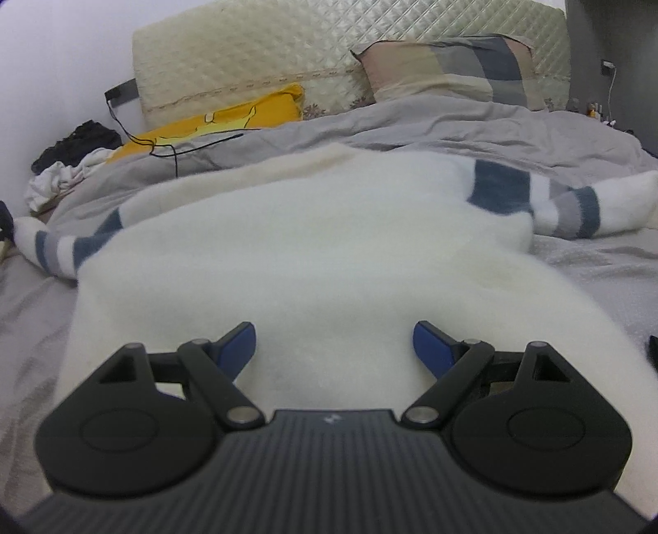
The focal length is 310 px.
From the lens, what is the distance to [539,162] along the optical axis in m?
0.451

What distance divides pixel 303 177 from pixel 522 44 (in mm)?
1061

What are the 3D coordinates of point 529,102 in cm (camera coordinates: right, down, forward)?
(67.9, -53.9, 81.2)

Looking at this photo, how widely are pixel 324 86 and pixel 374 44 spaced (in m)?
0.227

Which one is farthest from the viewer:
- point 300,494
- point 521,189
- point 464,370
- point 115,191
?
point 115,191

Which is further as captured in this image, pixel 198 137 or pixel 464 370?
pixel 198 137

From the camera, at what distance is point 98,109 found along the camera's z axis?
0.899 metres

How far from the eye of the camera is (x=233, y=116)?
2.556 ft

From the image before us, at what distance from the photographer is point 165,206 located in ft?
1.198

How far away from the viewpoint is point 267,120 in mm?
705

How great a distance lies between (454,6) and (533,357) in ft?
3.914

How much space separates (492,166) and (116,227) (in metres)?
0.550

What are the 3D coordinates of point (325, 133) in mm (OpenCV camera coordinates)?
(-19, -248, 580)

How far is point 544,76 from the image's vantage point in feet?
2.823

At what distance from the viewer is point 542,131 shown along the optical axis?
572 millimetres

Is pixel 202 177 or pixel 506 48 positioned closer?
pixel 202 177

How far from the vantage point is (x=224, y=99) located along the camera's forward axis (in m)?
0.897

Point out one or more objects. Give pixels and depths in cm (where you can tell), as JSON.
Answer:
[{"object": "grey bed cover", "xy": [472, 123], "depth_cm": 60.6}, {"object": "yellow pillow", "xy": [230, 118], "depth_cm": 76.8}, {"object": "large white fleecy sweater", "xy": [312, 246]}, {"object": "plaid pillow", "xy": [452, 70], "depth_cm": 77.5}, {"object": "quilted headboard", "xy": [287, 53], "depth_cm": 84.9}]
